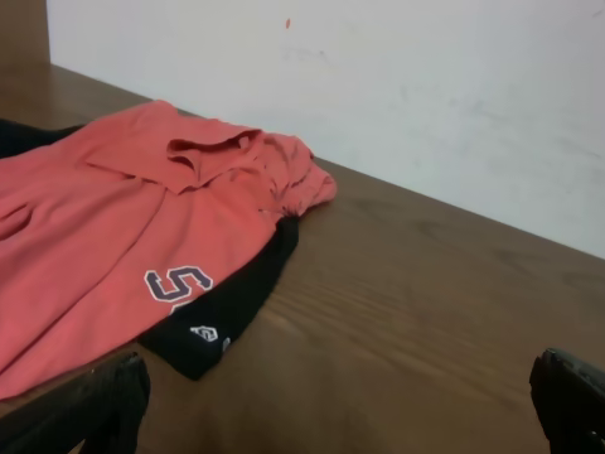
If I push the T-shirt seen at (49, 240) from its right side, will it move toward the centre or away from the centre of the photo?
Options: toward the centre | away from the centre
away from the centre
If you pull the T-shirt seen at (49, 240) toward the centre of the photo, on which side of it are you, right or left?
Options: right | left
right
